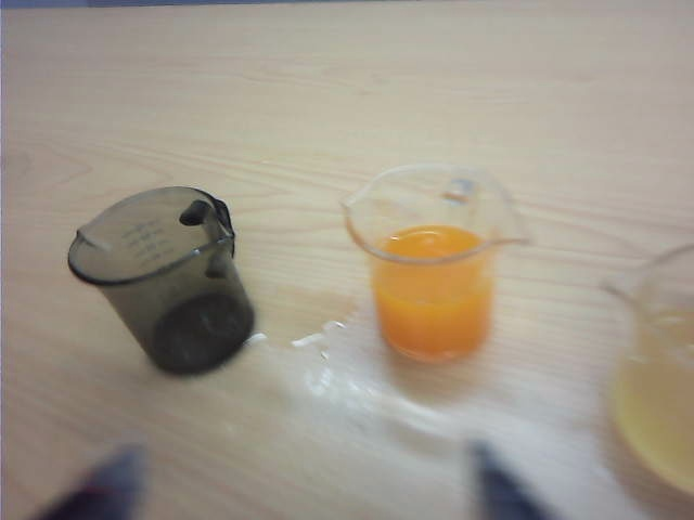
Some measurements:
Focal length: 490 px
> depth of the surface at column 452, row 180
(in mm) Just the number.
306
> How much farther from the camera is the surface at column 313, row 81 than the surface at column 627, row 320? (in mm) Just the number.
234
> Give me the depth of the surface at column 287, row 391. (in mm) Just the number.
206
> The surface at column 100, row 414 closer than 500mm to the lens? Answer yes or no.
Yes.
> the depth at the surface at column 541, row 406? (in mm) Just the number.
187
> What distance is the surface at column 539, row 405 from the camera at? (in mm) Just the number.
188
